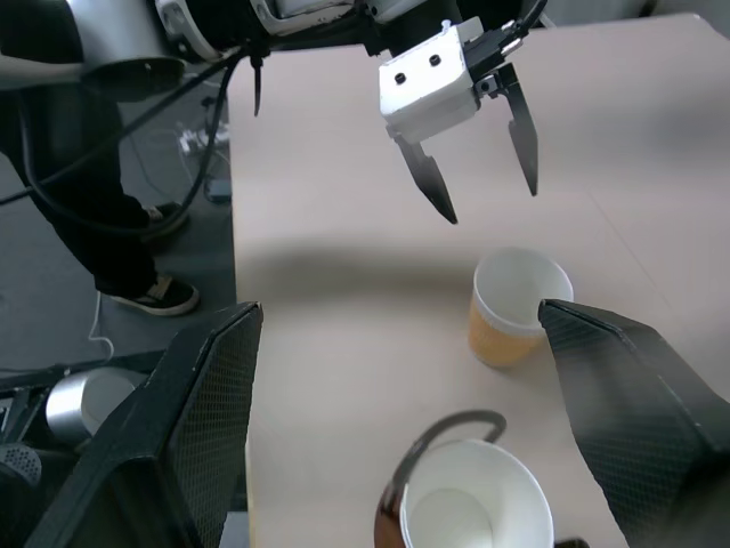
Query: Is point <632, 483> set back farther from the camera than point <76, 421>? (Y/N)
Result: N
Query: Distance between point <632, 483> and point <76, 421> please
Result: Approx. 448 millimeters
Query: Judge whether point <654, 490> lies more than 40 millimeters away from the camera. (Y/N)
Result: Y
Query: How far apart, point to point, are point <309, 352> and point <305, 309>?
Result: Approx. 40 millimeters
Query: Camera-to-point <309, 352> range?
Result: Approx. 381 millimeters
